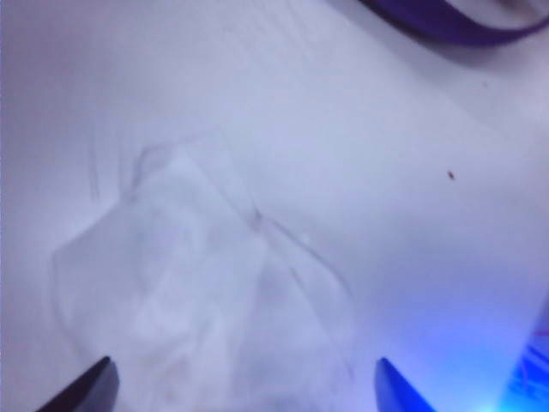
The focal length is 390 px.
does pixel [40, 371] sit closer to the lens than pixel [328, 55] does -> Yes.
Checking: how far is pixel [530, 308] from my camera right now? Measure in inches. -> 6.8 inches.
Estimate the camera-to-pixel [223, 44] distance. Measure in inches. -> 7.0 inches.
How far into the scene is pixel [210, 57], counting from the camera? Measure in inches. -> 7.0 inches.
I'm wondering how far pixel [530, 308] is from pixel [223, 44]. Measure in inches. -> 7.1 inches.
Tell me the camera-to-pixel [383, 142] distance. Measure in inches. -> 7.0 inches.
